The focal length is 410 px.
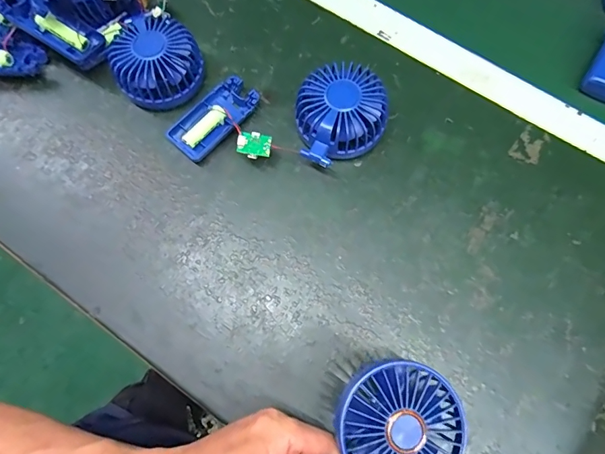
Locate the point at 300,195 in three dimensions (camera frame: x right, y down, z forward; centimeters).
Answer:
(-0.2, -3.0, 38.6)

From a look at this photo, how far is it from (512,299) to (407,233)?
0.347ft

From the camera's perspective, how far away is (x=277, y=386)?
34.1 cm

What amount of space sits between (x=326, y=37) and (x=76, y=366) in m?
1.032

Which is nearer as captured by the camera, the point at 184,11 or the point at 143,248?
the point at 143,248

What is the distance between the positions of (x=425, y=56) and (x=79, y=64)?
0.361 meters

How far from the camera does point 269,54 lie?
1.432 ft

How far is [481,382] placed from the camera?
1.115 feet

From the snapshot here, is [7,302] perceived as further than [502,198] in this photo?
Yes

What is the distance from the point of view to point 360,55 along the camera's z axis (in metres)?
0.432

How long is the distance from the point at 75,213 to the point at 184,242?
10.9 cm

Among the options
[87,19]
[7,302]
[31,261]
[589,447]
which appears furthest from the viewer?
[7,302]

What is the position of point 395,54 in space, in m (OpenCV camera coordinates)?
(0.099, -0.185, 0.436)

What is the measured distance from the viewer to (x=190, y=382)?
0.343 metres

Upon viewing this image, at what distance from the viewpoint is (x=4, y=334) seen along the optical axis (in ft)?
3.513

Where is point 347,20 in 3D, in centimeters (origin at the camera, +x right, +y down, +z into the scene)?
(5.0, -22.7, 44.7)

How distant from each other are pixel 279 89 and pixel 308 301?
0.222m

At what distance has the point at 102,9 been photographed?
41.7 centimetres

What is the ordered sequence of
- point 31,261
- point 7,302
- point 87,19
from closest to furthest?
point 31,261 < point 87,19 < point 7,302

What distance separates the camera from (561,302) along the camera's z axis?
0.356m

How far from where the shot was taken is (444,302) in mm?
359

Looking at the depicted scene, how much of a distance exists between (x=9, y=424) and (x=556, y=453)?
1.355ft

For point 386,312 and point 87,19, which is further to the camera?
point 87,19
